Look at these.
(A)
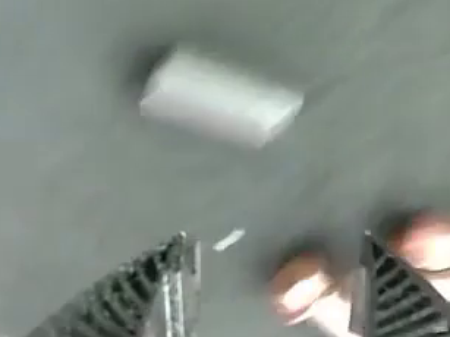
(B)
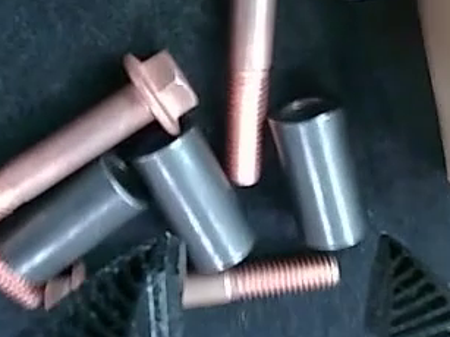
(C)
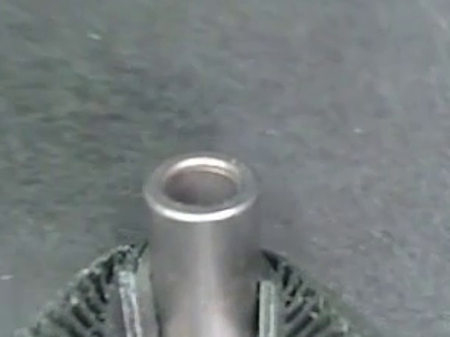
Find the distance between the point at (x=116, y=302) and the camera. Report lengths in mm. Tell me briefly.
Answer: Roughly 109 mm from the viewpoint.
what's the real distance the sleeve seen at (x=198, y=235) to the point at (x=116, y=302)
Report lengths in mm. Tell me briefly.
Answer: Around 18 mm.
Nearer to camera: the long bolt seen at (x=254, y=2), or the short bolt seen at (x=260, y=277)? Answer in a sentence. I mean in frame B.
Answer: The long bolt is closer.
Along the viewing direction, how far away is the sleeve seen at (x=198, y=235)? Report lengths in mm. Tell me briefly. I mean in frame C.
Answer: Depth: 104 mm.
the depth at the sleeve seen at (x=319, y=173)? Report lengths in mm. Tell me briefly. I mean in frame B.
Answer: Around 167 mm.
